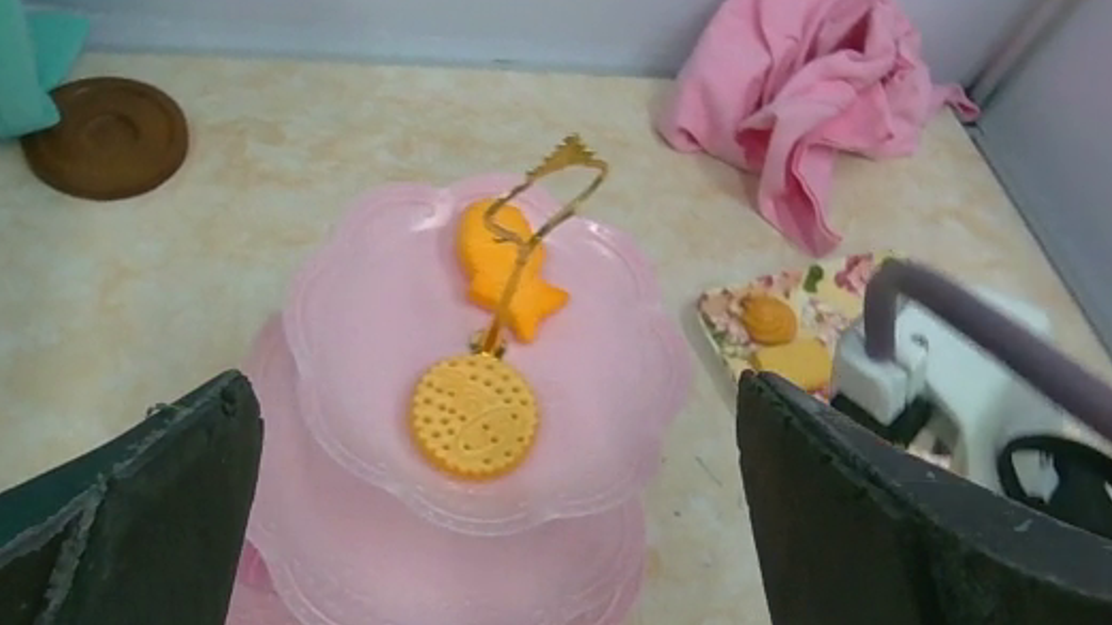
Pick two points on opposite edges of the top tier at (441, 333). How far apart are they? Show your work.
Real size: about 15.0 cm
Edge pixels: (308, 264), (660, 447)
Apparent size = sqrt((660 - 308)^2 + (447 - 264)^2) = 397 px
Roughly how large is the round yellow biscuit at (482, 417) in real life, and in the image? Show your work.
Real size: about 4.5 cm
Edge pixels: (410, 417), (536, 417)
Apparent size = 536 - 410 = 126 px
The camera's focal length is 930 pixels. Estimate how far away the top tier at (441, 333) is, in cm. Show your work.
Depth = focal length * real size / apparent size = 930 * 15.0 / 397 = 35.1 cm
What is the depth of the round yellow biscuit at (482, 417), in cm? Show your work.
Depth = focal length * real size / apparent size = 930 * 4.5 / 126 = 33.2 cm
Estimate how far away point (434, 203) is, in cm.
38.4
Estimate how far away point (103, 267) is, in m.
0.584
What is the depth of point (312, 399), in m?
0.321
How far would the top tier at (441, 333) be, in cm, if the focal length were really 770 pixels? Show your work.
Depth = focal length * real size / apparent size = 770 * 15.0 / 397 = 29.1 cm
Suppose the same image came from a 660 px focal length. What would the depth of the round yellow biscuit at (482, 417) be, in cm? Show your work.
Depth = focal length * real size / apparent size = 660 * 4.5 / 126 = 23.6 cm
